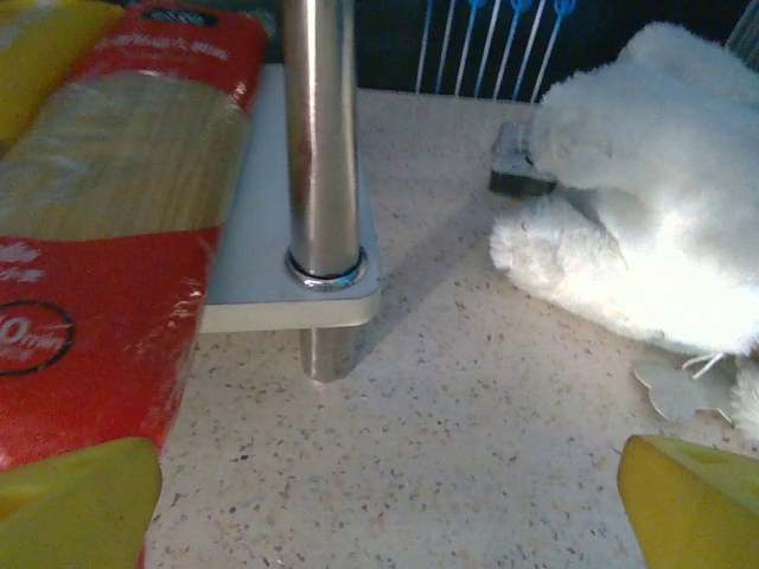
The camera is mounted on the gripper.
What's the approach-axis offset to the red box at pixel column 107, row 237 from the fingertips in cm?
5.8 centimetres.
gripper to the white plush toy at pixel column 652, row 202 move?? left right up down fwd back
Report lengths in cm.
Right by 11.2 centimetres, then up by 1.9 centimetres, then forward by 12.3 centimetres.
What planar move lines the claw up with the red box at pixel column 107, row 237, no forward motion in cm?
Left by 8.1 centimetres, then up by 2.6 centimetres.
